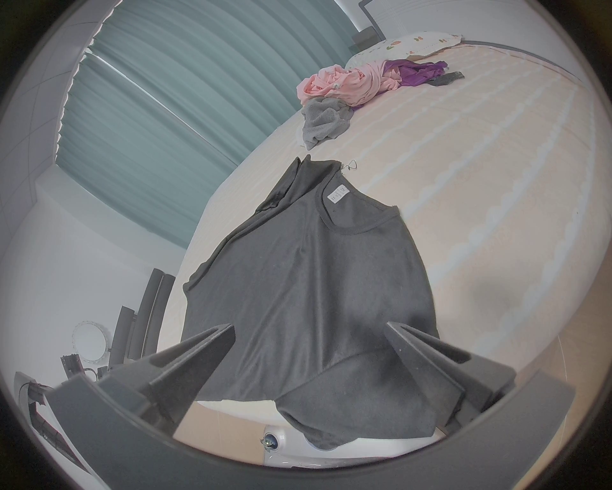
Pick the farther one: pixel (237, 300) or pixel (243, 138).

pixel (243, 138)

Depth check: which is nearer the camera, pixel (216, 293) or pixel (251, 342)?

pixel (251, 342)

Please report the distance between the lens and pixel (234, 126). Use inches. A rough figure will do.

48

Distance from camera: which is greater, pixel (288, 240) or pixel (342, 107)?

pixel (342, 107)

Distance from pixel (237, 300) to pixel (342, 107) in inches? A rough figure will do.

22

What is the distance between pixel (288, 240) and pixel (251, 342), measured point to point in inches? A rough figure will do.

7

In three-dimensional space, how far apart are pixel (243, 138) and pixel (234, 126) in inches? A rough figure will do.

6

